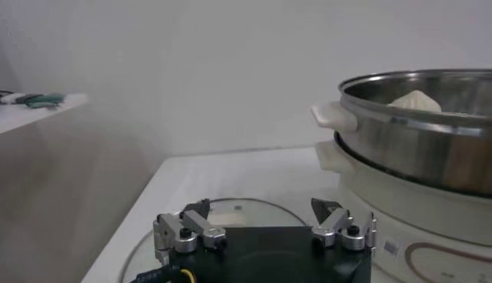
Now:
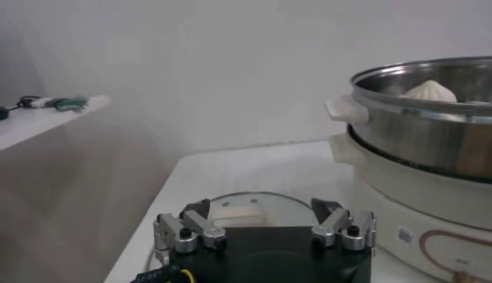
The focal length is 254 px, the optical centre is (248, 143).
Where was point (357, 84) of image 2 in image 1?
[345, 91]
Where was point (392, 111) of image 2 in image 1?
[380, 120]
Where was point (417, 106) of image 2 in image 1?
[405, 115]
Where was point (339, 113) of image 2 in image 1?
[327, 120]
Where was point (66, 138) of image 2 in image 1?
[41, 137]
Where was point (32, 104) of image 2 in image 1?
[2, 99]
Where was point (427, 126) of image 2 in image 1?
[415, 136]
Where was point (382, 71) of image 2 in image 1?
[369, 80]
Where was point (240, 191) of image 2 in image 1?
[223, 197]
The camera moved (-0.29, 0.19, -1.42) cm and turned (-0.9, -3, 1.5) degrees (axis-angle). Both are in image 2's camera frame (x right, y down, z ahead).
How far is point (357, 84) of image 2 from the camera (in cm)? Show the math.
In image 1: (345, 91)
Lens distortion: small
Without the rotation = (345, 91) rotated by (0.9, 3, -1.5) degrees = (359, 83)
Shift in x = 359 - 357 = 2 px, too small to triangulate
Depth by eye ≈ 37.9 cm
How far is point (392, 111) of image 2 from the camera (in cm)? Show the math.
In image 1: (380, 120)
Lens distortion: small
Without the rotation = (380, 120) rotated by (0.9, 3, -1.5) degrees = (397, 112)
Shift in x = 397 - 392 = 5 px, too small to triangulate
Depth by eye ≈ 26.8 cm
